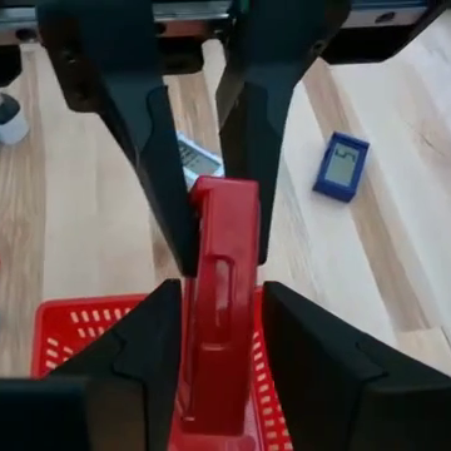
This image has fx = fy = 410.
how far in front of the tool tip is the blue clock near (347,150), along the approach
Around 11.1in
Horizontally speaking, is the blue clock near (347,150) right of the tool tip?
Yep
